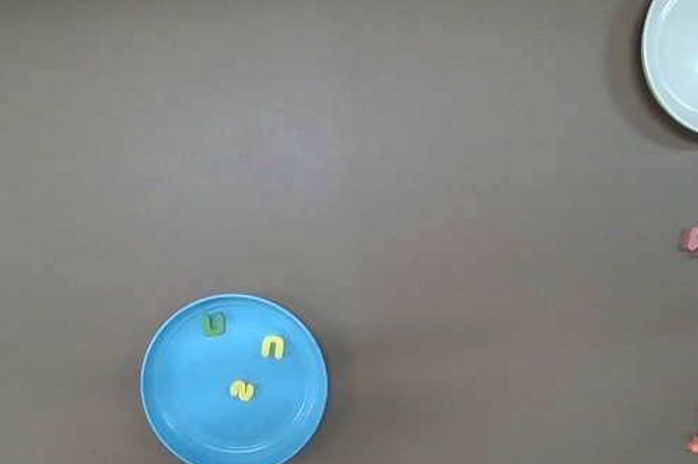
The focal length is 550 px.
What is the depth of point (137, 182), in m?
0.587
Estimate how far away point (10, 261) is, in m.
0.595
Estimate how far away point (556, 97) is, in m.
0.579
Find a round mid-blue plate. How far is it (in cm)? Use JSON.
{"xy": [232, 377], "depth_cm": 60.1}
